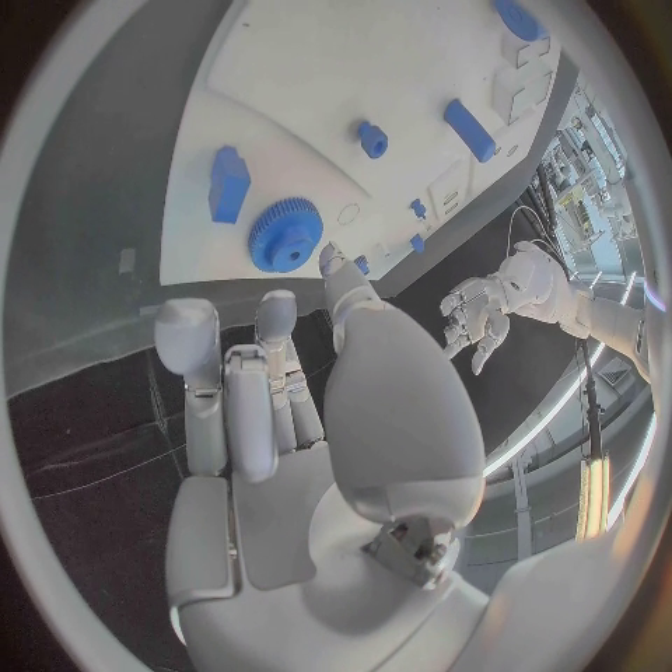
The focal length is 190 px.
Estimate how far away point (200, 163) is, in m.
0.064
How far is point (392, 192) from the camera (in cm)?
16.1
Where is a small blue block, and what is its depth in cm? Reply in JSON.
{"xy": [228, 184], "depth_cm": 6.1}
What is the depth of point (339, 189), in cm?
13.1
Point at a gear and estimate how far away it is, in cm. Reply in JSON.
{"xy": [286, 233], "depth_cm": 12.0}
